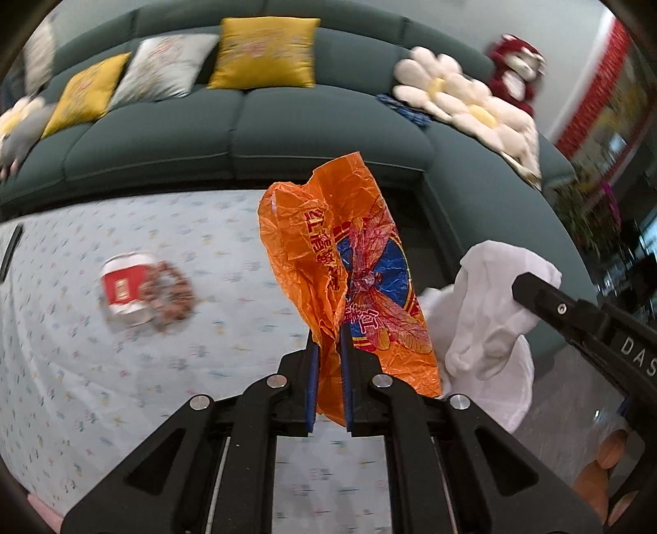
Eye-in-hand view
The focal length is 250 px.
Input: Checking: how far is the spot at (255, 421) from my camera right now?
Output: 2.3 inches
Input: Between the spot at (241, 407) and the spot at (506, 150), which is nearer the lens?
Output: the spot at (241, 407)
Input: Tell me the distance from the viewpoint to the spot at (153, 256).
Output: 12.1 inches
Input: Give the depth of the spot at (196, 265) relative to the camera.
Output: 12.5 inches
